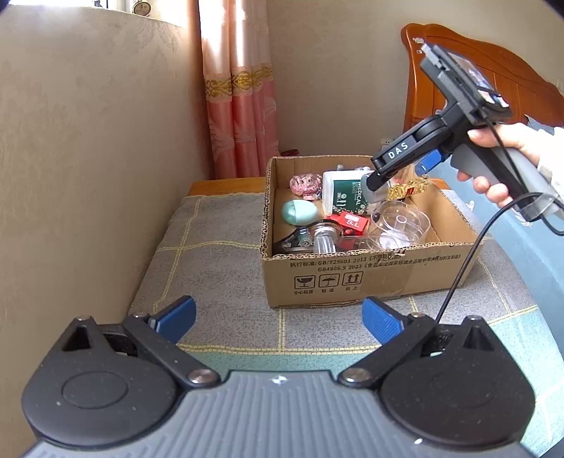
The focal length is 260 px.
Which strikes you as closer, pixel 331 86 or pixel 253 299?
pixel 253 299

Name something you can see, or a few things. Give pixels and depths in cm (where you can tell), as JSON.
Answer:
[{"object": "clear round container", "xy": [398, 226]}, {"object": "black cable", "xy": [467, 260]}, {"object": "beige wall", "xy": [87, 159], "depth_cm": 21.7}, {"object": "capsule bottle", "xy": [405, 189]}, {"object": "box", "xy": [370, 278], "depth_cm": 25.5}, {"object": "grey checked mat", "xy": [211, 254], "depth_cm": 34.7}]

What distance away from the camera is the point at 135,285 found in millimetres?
312

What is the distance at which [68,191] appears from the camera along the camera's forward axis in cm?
18.8

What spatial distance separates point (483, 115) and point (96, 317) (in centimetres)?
42.0

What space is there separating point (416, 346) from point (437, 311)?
0.243 meters

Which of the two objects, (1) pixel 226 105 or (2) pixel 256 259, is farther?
(1) pixel 226 105

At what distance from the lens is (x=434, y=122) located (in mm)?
196

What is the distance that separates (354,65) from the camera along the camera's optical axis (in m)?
1.084

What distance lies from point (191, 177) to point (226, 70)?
11.04 inches

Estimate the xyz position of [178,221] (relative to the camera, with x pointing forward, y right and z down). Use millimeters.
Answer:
(411, -167, -24)

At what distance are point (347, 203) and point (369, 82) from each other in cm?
114.3

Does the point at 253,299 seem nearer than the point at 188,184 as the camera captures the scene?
Yes

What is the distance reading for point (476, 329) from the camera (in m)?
0.074

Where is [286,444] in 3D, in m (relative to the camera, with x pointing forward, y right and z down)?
(0.038, 0.001, 0.040)

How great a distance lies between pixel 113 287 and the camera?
26.2cm

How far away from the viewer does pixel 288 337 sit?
0.839 ft

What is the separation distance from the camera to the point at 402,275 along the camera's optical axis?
0.254m
